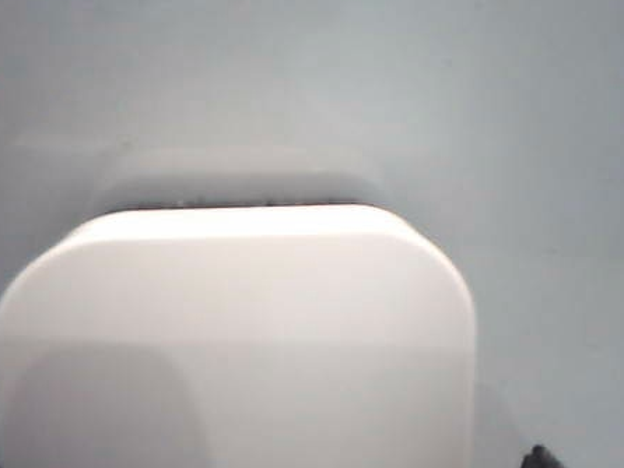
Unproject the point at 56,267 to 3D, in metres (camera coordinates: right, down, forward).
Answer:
(-0.028, 0.004, 0.072)

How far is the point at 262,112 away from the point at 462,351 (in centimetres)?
4.8

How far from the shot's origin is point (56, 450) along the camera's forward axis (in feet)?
0.25

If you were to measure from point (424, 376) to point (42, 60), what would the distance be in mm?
70

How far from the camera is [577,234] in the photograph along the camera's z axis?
4.49 inches

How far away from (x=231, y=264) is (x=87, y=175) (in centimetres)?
3.9

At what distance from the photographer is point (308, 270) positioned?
0.07 metres

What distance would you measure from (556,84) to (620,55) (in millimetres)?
12

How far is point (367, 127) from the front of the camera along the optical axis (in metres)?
0.10

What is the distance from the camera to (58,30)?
93 millimetres

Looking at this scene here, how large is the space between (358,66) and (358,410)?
53 millimetres

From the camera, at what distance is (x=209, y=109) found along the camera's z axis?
99mm

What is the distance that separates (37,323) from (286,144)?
0.05 metres

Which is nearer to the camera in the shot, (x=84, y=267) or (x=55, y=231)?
(x=84, y=267)

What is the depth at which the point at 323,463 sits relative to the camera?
0.08 m

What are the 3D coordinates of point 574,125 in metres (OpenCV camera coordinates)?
(0.045, -0.019, 0.108)

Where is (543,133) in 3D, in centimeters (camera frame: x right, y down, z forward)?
(4.0, -1.7, 10.7)

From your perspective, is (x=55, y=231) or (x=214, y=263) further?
(x=55, y=231)

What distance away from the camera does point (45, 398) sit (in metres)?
0.07

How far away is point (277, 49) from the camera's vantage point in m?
0.10
